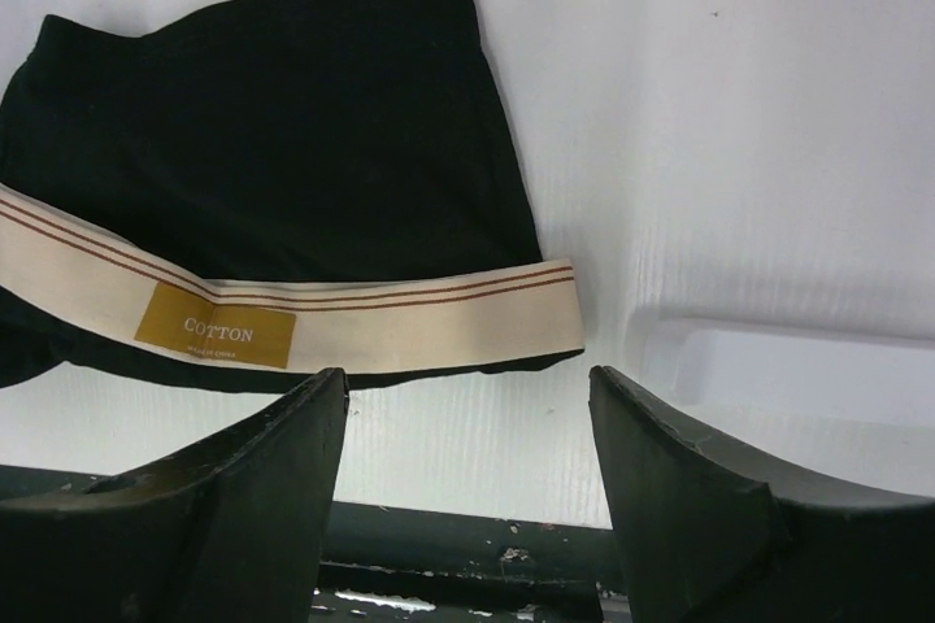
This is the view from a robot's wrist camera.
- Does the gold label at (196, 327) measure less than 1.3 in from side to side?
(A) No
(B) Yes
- (B) Yes
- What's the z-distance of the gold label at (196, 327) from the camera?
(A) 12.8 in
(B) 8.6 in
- (B) 8.6 in
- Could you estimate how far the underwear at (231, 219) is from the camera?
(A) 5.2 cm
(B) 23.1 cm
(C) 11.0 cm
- (B) 23.1 cm
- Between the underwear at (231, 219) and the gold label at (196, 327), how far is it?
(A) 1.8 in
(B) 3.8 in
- (A) 1.8 in
